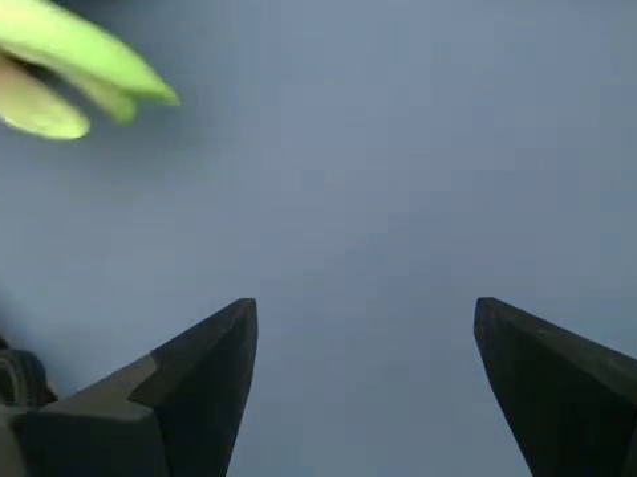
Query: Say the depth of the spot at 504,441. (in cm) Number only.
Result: 14.8
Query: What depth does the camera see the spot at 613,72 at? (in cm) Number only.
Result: 15.1
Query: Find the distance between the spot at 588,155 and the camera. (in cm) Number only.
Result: 15.0
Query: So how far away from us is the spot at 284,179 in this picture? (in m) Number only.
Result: 0.162
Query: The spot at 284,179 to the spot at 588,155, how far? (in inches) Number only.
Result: 4.3
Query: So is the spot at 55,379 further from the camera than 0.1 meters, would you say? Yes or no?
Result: yes
